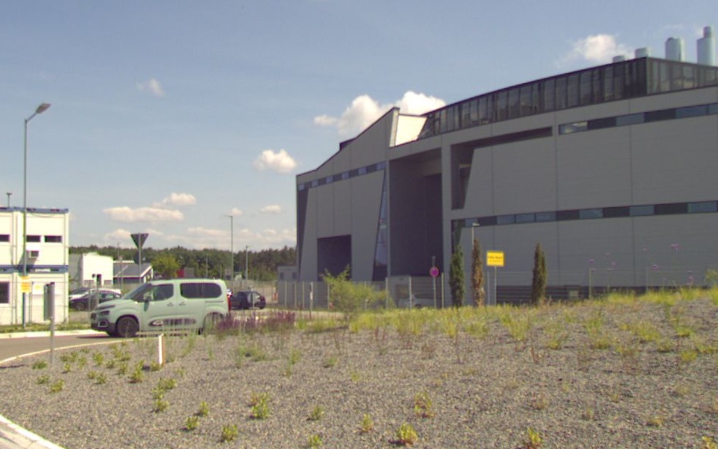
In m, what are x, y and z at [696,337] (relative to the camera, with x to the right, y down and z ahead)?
(3.21, 1.07, 8.02)

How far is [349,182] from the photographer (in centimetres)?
8011

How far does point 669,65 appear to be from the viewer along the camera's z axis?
202 ft

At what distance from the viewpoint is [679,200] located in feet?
177

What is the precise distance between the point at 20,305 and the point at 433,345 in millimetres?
31041

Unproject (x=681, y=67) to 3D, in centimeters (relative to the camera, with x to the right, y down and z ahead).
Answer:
(2356, -1131, 6180)

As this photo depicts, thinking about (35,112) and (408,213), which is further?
(408,213)

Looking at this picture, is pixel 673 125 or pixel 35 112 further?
pixel 673 125

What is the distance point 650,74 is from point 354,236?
102 ft

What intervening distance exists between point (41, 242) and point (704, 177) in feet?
134

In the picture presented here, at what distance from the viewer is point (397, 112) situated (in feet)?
242

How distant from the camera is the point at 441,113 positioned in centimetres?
7500

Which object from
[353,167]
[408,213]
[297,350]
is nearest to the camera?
[297,350]

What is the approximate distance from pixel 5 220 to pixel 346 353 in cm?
3071

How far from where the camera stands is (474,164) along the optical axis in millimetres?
64163

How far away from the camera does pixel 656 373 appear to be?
6.76m

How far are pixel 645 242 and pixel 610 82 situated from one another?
43.9 feet

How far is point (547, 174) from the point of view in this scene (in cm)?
5946

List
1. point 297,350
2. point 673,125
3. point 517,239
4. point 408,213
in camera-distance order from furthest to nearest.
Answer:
point 408,213 > point 517,239 > point 673,125 > point 297,350

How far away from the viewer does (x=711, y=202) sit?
2080 inches

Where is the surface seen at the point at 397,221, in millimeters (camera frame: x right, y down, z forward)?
(3422, -251, 74214)

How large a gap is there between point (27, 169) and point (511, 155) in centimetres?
4040
